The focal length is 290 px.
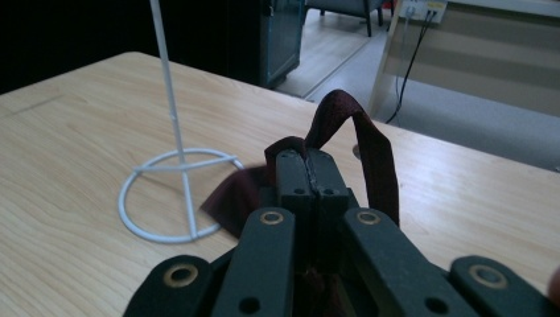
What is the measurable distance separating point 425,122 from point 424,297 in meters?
1.897

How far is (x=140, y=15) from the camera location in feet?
3.551

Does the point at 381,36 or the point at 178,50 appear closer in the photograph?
the point at 178,50

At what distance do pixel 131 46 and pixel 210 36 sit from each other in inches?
20.55

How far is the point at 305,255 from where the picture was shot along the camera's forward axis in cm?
8.5

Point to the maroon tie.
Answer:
(359, 141)

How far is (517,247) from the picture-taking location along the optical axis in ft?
0.880

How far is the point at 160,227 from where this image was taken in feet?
0.894

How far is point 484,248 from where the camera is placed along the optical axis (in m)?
0.265

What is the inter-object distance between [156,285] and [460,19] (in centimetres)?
146.0

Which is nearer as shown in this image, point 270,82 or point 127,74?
point 127,74

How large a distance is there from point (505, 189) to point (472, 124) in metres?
1.678

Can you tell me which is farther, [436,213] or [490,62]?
[490,62]

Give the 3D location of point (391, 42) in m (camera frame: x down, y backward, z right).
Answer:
(-0.538, -1.334, 0.523)

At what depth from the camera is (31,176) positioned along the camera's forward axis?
1.046ft

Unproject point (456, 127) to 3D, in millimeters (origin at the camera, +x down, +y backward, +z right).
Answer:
(-182, -1691, 1048)

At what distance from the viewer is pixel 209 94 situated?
48.7cm

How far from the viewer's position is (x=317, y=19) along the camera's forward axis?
3.531 m
